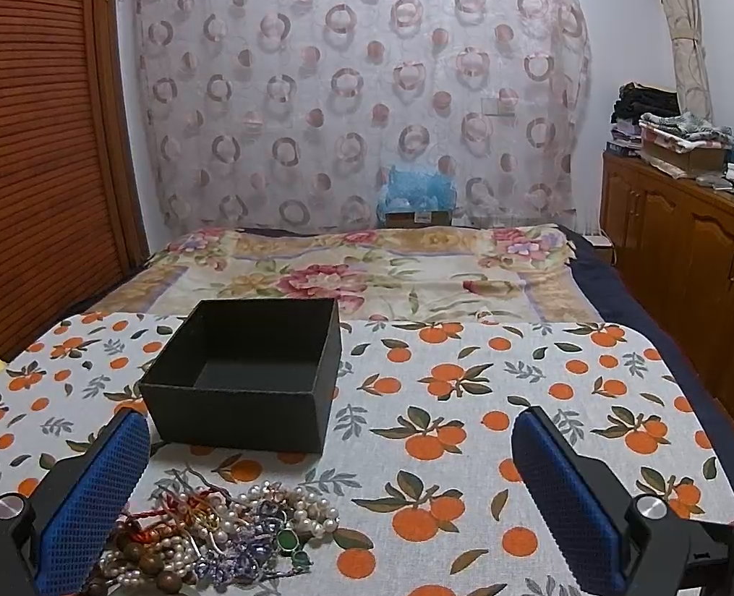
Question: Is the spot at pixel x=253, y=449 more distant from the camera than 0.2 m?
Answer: yep

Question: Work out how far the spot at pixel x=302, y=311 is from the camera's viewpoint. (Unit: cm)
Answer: around 38.4 cm

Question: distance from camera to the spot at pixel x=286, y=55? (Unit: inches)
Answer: around 75.5 in

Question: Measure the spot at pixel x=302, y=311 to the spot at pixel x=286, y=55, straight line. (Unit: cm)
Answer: around 196.9 cm

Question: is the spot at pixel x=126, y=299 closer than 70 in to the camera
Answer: yep

